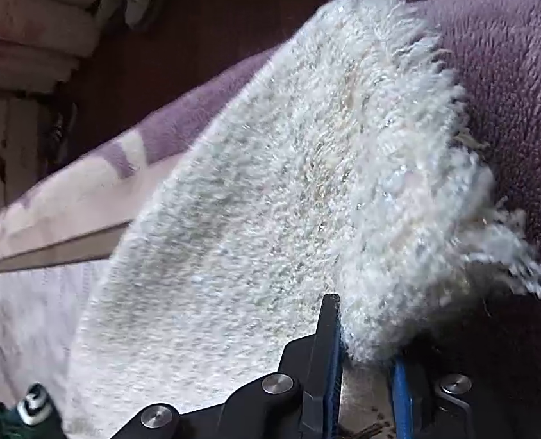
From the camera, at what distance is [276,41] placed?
651 millimetres

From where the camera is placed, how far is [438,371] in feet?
0.246

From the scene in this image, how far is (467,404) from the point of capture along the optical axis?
61 millimetres

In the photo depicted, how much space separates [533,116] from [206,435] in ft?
0.387

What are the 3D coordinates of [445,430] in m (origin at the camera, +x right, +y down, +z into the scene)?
(0.030, 0.039, 0.060)

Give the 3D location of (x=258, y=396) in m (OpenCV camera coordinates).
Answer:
(-0.003, 0.034, 0.070)

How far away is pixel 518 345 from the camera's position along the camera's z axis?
90mm

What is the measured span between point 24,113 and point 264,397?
141.8cm

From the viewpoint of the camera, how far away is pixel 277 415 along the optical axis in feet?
0.221

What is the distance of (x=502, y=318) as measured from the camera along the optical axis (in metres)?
0.092

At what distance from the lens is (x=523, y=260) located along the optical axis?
0.213ft

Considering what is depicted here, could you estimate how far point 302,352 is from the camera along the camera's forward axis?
0.087m

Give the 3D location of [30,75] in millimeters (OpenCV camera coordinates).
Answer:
(-871, -475, 1131)

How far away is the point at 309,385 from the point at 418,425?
23 millimetres

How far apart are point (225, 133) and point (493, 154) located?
0.275ft

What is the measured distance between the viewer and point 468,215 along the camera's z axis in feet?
0.228
